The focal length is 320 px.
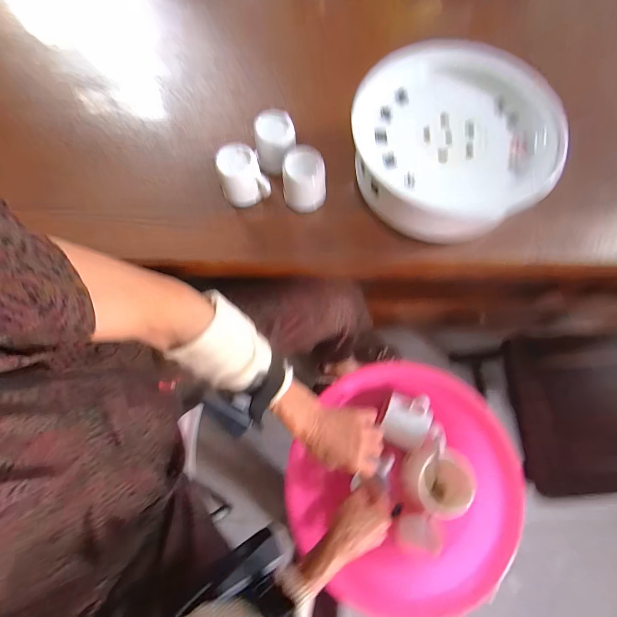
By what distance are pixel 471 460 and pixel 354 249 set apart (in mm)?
366

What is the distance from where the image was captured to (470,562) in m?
0.429

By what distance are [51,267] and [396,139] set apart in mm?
361

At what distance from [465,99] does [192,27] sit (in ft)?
2.137

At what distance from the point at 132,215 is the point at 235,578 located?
0.431m

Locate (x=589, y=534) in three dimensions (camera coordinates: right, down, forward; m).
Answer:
(0.626, 0.504, 0.725)

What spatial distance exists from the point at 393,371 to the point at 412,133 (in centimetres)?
32.6

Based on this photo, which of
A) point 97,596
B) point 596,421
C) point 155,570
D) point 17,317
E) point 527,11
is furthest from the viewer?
point 527,11

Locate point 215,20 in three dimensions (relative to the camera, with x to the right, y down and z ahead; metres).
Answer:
(-0.202, -0.629, 0.709)

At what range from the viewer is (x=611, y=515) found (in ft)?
2.367

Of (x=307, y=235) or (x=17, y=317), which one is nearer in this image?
(x=17, y=317)

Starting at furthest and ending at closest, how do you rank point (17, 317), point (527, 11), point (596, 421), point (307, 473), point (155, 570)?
point (527, 11)
point (596, 421)
point (307, 473)
point (155, 570)
point (17, 317)

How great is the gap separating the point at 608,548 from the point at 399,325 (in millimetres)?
659

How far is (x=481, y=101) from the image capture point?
38.2cm

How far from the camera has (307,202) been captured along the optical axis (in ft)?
1.329

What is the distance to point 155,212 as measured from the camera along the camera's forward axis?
0.431 meters

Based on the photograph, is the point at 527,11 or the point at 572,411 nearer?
the point at 572,411

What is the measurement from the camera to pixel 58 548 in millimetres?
289

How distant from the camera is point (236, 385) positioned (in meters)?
0.338

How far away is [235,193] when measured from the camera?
1.319 ft

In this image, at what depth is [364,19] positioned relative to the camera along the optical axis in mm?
633

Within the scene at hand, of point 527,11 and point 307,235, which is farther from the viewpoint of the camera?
point 527,11

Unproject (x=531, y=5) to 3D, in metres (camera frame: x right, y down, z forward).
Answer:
(0.442, -0.601, 0.644)
